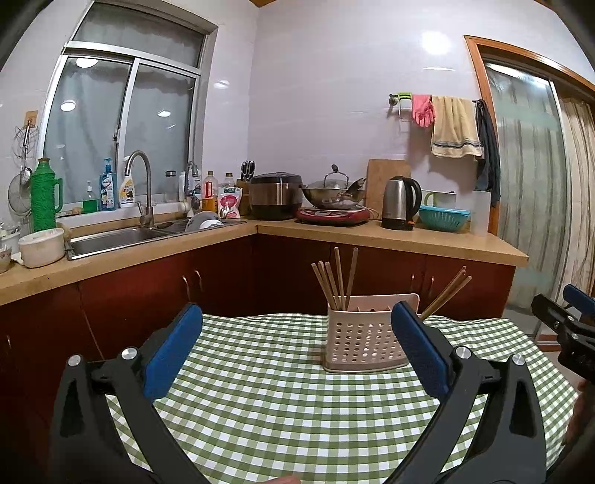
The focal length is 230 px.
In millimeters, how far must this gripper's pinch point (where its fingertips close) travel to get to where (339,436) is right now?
289

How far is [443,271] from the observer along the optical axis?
675 millimetres

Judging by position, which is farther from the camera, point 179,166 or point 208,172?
point 179,166

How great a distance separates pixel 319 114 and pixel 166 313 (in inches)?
55.80

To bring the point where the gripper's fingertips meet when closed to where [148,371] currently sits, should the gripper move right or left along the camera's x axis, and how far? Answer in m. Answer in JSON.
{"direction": "left", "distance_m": 0.053}

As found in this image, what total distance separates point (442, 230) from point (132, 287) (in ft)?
4.063

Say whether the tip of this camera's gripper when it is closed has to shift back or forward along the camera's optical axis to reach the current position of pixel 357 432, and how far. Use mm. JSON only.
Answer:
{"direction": "forward", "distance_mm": 119}

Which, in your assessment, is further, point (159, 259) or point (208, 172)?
point (208, 172)

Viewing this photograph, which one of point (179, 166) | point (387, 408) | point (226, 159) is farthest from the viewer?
point (226, 159)

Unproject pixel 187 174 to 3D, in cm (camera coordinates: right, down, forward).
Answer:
(-64.3, -38.6, 118.6)

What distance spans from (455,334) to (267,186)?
0.999m

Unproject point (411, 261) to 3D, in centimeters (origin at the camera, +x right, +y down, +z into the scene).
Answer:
(39.7, 7.4, 72.9)

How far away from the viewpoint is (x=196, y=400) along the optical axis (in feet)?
0.976

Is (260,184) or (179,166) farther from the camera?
(179,166)

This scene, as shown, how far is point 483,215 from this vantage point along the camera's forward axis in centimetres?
80.8

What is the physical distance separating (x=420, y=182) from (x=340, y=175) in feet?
1.769

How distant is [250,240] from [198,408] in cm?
78.2

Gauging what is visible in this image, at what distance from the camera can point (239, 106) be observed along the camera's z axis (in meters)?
1.530

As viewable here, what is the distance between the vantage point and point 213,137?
1393 millimetres

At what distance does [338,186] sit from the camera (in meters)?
0.983

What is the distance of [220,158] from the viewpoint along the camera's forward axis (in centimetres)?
147.6

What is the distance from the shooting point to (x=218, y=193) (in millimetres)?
1246

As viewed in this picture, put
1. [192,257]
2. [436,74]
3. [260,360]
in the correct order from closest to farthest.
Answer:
[260,360] < [192,257] < [436,74]

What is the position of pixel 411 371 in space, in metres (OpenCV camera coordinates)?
(0.234, 0.267, 0.373)

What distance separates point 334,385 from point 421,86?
59.32 inches

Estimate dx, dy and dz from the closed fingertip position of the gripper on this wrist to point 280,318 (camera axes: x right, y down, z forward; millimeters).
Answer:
(-48, 179, 472)

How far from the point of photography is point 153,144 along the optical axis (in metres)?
1.169
